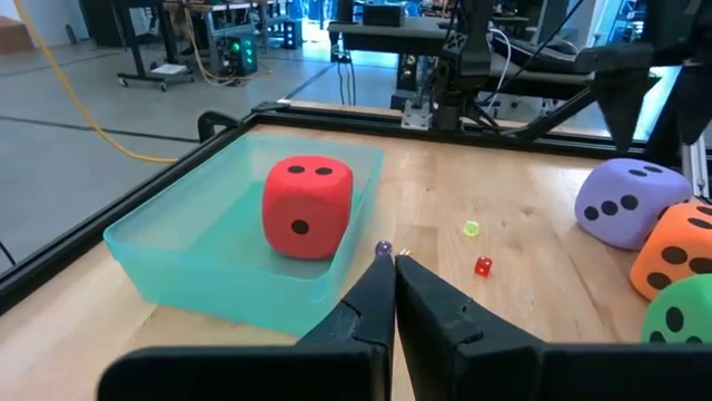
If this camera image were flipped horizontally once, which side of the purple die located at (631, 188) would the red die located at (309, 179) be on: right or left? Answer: Right.
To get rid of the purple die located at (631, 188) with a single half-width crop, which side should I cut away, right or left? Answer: Right.
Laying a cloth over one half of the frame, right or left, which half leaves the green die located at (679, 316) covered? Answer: Right.
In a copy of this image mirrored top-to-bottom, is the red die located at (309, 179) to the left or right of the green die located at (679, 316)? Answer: Left.
